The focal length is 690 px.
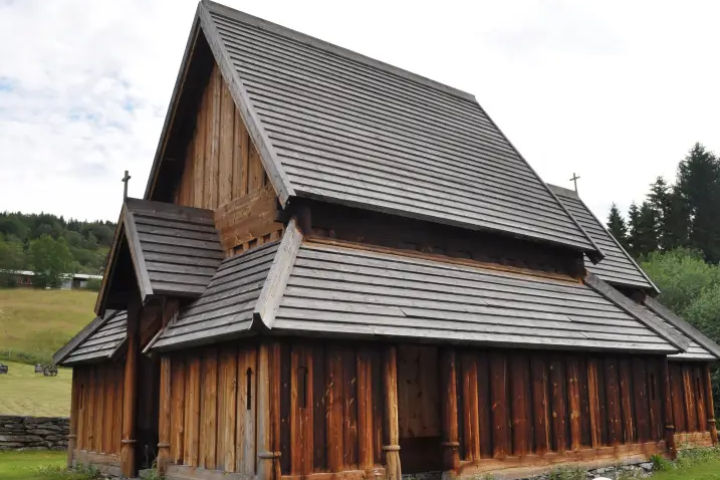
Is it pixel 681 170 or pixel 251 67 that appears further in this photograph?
pixel 681 170

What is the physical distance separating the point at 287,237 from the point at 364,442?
3.53 m

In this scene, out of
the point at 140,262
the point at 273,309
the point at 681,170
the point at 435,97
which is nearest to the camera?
the point at 273,309

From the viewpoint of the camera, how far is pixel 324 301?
10.5 m

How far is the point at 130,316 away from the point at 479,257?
24.4 feet

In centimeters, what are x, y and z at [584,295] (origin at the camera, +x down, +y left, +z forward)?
(127, -512, 1571)

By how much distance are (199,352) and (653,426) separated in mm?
9990

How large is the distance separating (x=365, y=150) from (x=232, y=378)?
583cm

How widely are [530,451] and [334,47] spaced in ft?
35.2

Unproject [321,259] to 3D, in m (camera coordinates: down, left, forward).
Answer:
(0.33, 0.64, 11.52)

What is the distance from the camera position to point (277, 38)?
16259 millimetres

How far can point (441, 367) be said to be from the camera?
1189cm

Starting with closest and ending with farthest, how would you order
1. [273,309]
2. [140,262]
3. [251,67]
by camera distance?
[273,309]
[140,262]
[251,67]

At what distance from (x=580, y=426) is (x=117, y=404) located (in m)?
9.70

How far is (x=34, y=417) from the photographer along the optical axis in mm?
20849

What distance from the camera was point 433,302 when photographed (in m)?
12.1

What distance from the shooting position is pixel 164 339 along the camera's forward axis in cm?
1161

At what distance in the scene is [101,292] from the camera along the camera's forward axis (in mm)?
14081

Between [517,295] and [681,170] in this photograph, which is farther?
[681,170]

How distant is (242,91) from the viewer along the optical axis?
1328cm

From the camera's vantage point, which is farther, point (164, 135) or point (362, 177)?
point (164, 135)

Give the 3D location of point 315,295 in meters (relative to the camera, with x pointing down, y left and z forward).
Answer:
(0.85, 0.68, 10.56)

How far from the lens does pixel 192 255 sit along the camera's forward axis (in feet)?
43.2
